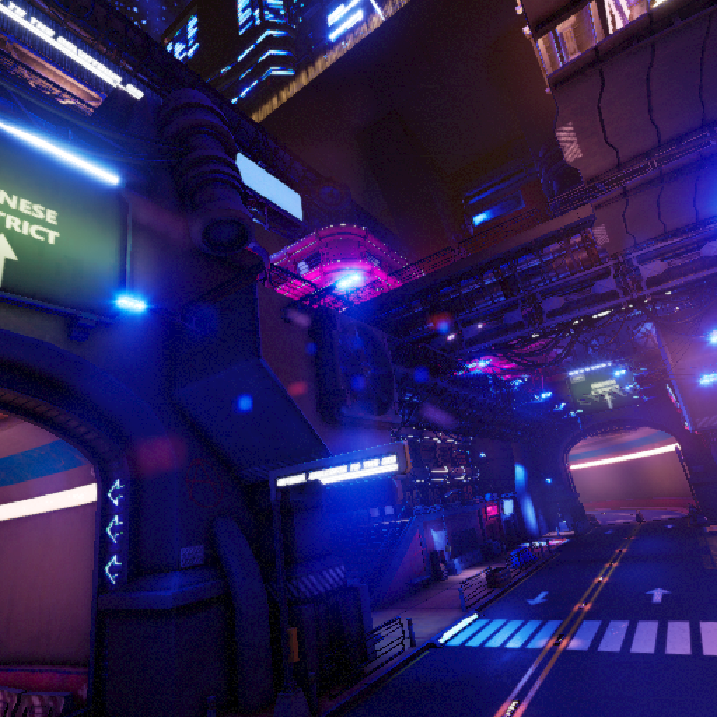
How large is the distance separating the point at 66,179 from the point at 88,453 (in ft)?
34.5

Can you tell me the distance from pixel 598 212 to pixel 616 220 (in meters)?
1.05

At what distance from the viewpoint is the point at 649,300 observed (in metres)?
23.0

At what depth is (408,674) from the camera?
1609cm

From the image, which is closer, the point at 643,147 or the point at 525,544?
the point at 643,147

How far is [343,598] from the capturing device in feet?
56.2

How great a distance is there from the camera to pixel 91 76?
3552 cm

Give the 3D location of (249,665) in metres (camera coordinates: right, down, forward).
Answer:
(-3.54, 10.02, 14.58)

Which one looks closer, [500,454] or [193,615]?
[193,615]

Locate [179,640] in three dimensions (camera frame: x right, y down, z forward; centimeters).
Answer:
(-566, 893, 1416)

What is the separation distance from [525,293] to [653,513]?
173ft

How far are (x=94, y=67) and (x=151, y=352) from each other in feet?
108

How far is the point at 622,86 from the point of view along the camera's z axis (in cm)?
877

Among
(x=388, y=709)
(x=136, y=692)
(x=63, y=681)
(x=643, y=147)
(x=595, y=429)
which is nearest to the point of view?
(x=643, y=147)

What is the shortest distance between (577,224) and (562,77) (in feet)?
59.1

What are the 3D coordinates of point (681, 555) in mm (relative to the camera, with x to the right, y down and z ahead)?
(21800, 13283, 30254)

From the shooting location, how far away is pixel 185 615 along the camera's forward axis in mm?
14538

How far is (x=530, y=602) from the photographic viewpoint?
23547mm

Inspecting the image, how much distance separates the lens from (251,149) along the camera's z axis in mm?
50435

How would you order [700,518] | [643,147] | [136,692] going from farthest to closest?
[700,518] → [136,692] → [643,147]

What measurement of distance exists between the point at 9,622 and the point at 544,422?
4817 cm

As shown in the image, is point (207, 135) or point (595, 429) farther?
point (595, 429)

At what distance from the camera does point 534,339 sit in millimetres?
27695
